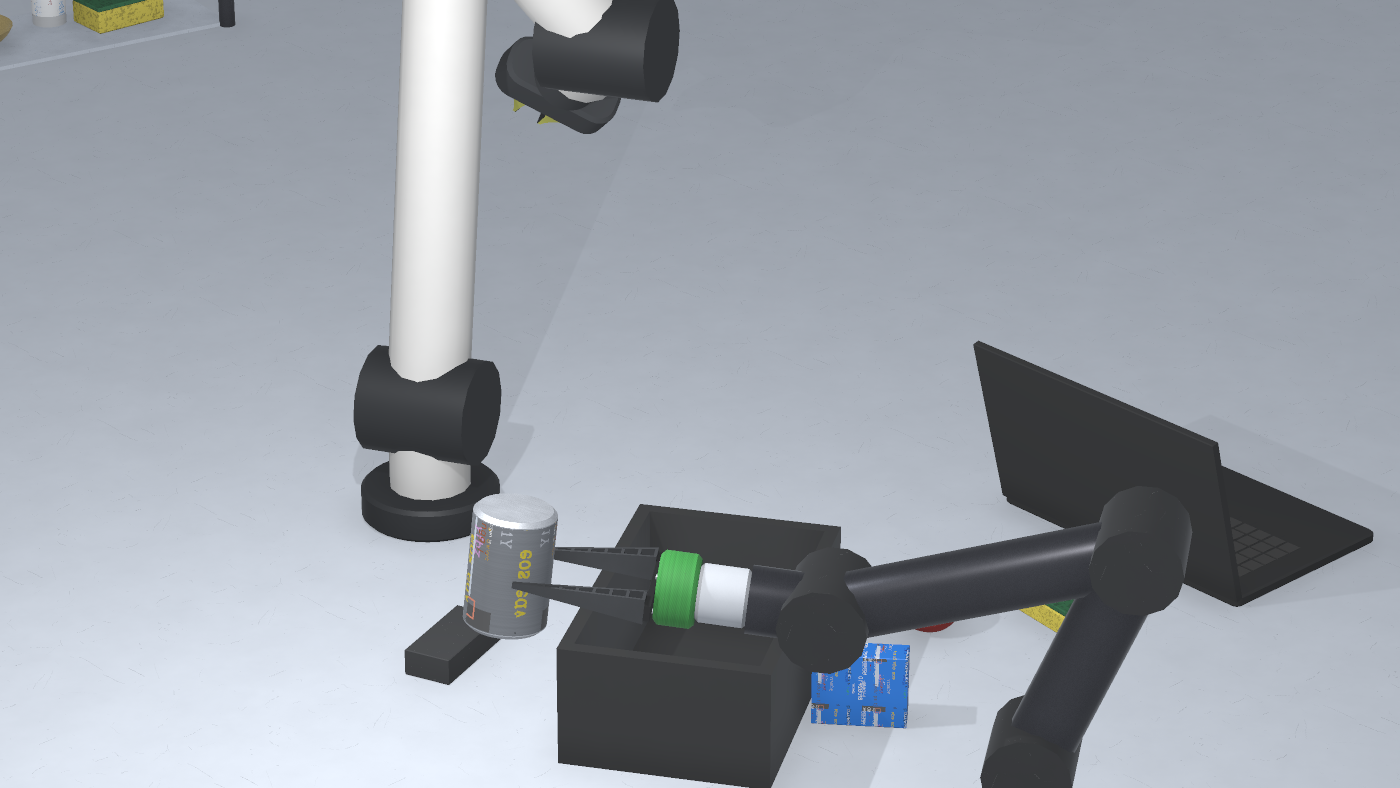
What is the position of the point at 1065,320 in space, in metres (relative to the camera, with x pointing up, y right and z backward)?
(0.084, 0.420, -4.537)

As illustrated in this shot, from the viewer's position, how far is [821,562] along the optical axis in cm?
342.7

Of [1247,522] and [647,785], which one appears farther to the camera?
[1247,522]

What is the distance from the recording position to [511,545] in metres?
3.40

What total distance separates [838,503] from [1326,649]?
559mm

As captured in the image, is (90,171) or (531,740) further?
(90,171)

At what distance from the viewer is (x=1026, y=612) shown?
389.2cm

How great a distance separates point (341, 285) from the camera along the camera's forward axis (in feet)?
15.17

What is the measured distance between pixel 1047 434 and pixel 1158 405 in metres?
0.37

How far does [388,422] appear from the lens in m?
4.00

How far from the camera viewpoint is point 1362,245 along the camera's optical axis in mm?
4737

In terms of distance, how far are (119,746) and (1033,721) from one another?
2.856 ft

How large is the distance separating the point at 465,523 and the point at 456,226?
31.0cm

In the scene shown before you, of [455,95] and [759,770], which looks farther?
[455,95]

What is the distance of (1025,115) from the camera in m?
5.12

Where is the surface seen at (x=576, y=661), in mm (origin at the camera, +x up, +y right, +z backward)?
(-243, -112, -3584)

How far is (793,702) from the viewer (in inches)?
144.05

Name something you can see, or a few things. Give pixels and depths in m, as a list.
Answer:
- laptop [1125, 446]: 3.899 m
